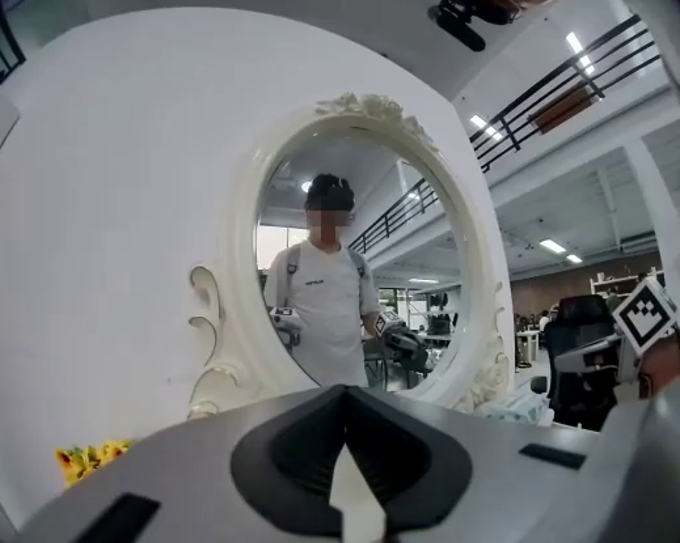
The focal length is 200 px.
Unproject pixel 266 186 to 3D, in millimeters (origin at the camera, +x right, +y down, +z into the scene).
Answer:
(-111, -131, 285)

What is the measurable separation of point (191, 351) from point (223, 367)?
0.146ft

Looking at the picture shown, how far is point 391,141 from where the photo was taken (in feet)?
1.40

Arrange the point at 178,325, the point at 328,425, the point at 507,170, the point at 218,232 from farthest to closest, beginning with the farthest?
1. the point at 507,170
2. the point at 218,232
3. the point at 178,325
4. the point at 328,425

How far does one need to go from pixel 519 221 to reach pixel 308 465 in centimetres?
413.9

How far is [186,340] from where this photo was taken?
0.20 m

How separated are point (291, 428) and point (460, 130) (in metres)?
0.99

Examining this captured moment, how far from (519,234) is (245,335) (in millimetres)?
4786

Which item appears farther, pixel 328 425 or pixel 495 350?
pixel 495 350

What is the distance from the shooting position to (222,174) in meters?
0.26

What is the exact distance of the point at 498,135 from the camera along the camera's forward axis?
6.948ft

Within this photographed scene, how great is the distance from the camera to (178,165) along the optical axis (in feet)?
0.79

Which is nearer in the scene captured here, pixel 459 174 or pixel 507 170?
pixel 459 174

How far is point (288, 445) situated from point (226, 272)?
0.22 m

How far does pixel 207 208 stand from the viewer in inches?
9.52

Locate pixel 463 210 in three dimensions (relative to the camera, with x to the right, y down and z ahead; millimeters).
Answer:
(293, -153, 425)

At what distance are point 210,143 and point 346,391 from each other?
387 mm

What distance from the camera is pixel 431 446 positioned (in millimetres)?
46

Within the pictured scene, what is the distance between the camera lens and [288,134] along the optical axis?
305mm

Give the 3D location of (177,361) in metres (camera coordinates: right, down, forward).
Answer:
(-0.202, 0.106, 0.189)

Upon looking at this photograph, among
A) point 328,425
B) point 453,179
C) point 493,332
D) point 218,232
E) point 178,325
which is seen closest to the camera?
point 328,425

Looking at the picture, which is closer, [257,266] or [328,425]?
[328,425]

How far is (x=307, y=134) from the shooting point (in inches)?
13.21
